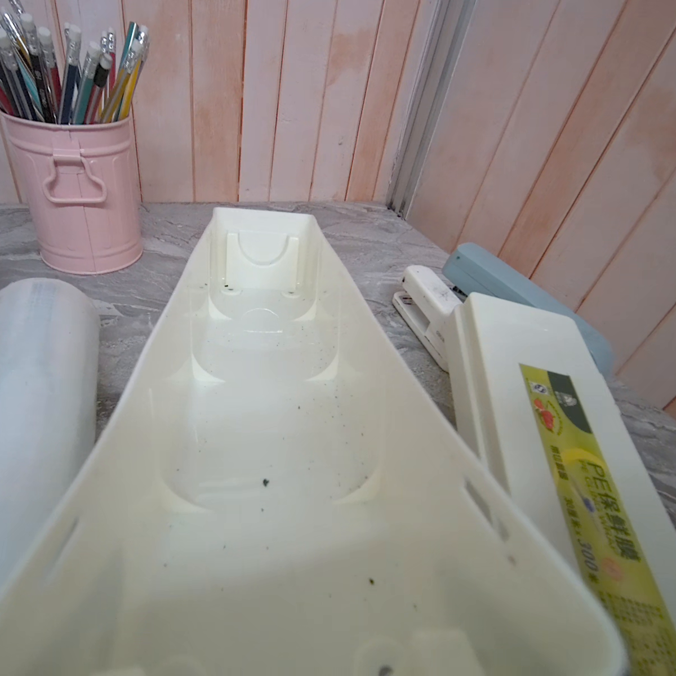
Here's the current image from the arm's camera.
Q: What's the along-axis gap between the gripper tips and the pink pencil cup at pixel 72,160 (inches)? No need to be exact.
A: 10 inches
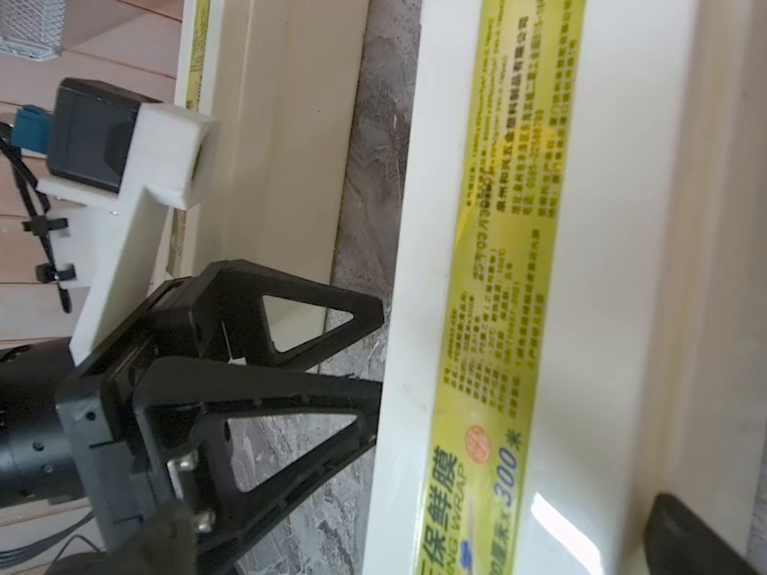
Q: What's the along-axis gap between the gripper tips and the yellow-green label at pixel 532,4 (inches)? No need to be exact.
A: 2 inches
